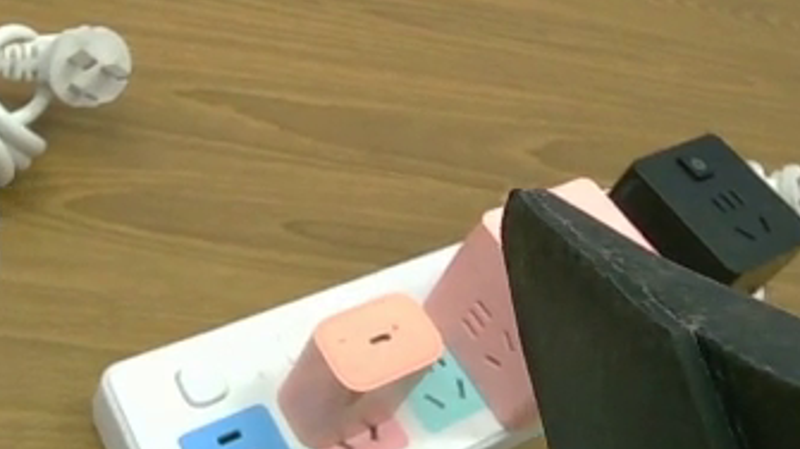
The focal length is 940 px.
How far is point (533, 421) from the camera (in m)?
0.34
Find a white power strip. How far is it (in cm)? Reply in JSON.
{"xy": [180, 409], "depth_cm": 30.6}
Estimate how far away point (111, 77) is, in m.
0.39
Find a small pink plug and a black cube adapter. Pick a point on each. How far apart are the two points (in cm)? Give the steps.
Small pink plug: at (366, 354), depth ≈ 29.1 cm
Black cube adapter: at (696, 199), depth ≈ 36.5 cm
Difference in the image plane ≈ 14.2 cm
Depth difference = 36.5 - 29.1 = 7.4 cm
Total distance = √(difference in the image plane² + depth difference²) = √(14.2² + 7.4²) = 16.0 cm
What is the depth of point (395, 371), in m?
0.29
